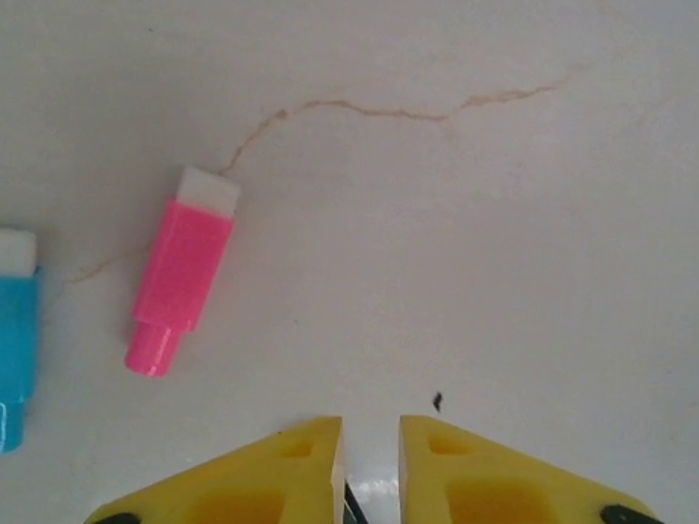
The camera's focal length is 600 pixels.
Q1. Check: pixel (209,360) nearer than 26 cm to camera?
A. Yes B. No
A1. A

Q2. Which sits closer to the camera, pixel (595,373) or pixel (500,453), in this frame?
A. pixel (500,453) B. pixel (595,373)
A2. A

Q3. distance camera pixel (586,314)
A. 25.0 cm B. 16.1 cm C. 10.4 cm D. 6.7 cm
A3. B

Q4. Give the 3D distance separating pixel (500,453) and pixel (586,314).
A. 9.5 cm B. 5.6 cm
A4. A

